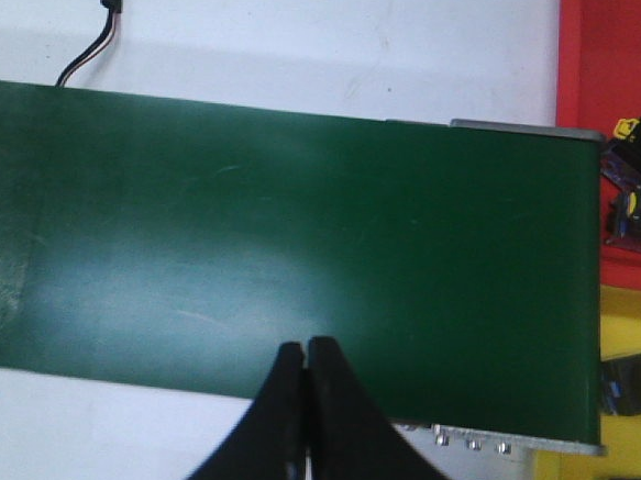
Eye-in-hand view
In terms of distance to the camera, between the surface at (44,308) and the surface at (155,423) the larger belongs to the surface at (155,423).
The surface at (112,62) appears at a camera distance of thirty-five centimetres.
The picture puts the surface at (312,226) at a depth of twenty-six centimetres.
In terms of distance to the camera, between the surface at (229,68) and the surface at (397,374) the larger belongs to the surface at (229,68).
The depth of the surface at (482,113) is thirty-five centimetres.
